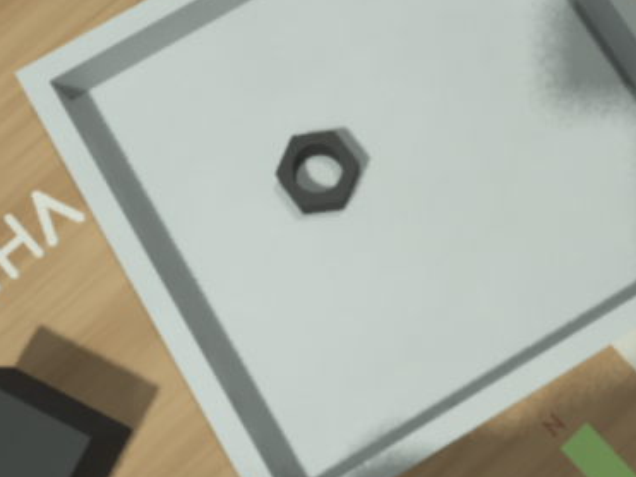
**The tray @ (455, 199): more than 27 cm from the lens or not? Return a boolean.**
False

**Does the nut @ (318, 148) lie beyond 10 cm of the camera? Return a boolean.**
True

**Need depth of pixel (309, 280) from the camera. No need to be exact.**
16 cm.

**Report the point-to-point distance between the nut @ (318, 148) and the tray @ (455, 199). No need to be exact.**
3 cm.

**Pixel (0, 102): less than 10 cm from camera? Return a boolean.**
False

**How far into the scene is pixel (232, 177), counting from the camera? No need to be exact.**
17 cm.

